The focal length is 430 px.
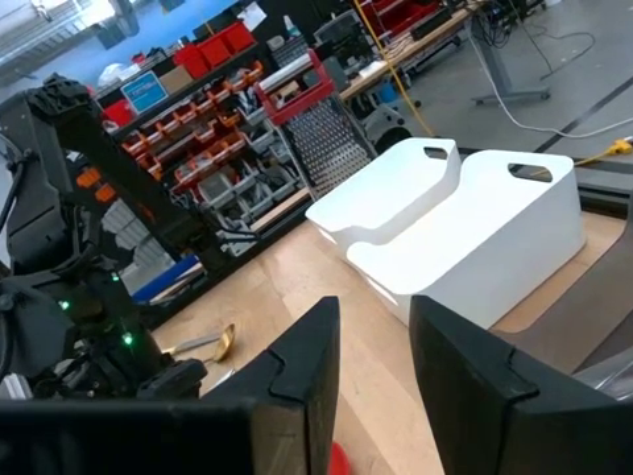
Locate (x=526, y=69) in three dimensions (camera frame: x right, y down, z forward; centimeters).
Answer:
(171.5, -137.0, 340.8)

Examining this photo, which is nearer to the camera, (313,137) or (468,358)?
(468,358)

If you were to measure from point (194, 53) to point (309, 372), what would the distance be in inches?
97.17

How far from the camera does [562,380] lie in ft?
0.197

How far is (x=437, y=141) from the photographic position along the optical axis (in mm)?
574

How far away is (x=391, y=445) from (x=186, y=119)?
90.64 inches

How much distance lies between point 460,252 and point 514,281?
0.062m

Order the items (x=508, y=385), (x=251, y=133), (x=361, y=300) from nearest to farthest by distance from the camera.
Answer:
(x=508, y=385) → (x=361, y=300) → (x=251, y=133)

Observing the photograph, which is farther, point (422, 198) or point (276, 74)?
point (276, 74)

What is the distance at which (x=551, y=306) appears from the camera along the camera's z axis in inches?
12.94

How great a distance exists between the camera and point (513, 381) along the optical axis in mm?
60

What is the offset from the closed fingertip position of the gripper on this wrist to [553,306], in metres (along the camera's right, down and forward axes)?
(0.172, 0.035, 0.219)

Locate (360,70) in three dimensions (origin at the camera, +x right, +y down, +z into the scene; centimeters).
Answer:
(28.2, -105.4, 269.3)

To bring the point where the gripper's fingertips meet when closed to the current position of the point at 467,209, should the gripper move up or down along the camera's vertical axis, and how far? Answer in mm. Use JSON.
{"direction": "up", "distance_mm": 49}

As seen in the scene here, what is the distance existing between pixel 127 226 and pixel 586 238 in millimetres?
2785

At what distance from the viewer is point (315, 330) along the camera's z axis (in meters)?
0.083

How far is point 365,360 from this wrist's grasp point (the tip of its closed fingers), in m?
0.328

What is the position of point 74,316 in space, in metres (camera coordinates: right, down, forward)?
(-0.200, 0.065, 0.358)

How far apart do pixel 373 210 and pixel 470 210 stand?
0.135 meters

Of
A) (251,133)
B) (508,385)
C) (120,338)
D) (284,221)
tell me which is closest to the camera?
(508,385)

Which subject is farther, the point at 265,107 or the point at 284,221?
the point at 284,221

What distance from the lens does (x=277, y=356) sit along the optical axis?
0.072 m

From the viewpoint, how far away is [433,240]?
0.429m

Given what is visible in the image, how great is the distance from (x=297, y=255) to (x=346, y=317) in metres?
0.242

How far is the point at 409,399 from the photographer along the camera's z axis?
1.154 ft

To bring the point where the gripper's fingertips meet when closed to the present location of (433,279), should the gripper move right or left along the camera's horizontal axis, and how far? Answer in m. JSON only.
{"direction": "right", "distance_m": 0.076}

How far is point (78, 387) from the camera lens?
0.385 m
